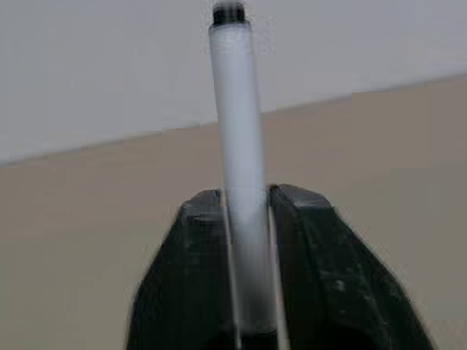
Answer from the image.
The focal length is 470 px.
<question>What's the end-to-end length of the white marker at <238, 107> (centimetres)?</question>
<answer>My estimate is 6.6 cm.</answer>
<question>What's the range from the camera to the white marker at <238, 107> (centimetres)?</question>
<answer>Depth: 9.4 cm.</answer>
